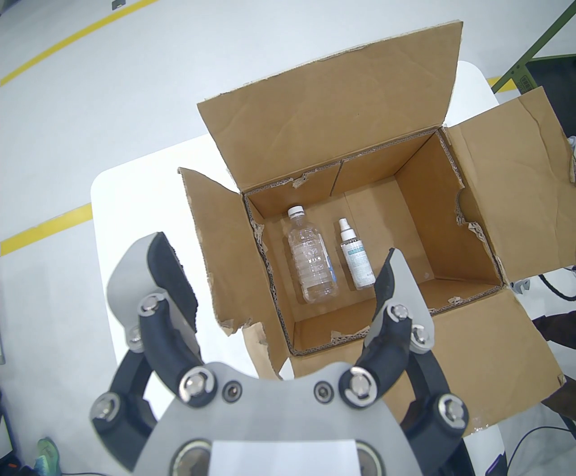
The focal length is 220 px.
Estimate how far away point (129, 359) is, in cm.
8.2
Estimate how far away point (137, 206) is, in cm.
49.5
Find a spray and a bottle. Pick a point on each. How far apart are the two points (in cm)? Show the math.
Spray: at (354, 251), depth ≈ 39.4 cm
Bottle: at (312, 262), depth ≈ 39.1 cm
Gap across the image ≈ 8.0 cm
Depth gap = 39.4 - 39.1 = 0.3 cm
Straight-line distance = √(gap across the image² + depth gap²) = √(8.0² + 0.3²) = 8.0 cm
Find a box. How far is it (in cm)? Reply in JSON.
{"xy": [342, 102], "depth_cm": 24.6}
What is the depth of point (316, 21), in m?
1.206
